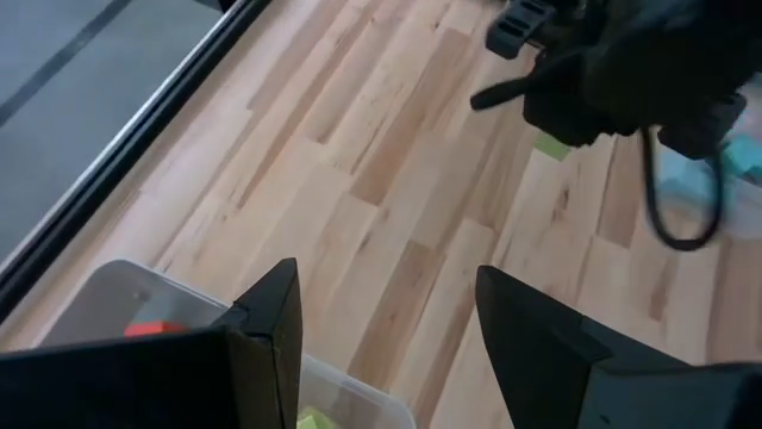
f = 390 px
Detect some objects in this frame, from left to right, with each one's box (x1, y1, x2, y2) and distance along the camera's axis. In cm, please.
- clear plastic bin: [42, 260, 416, 429], 34.3 cm
- clear plastic bin: [657, 74, 762, 240], 41.4 cm

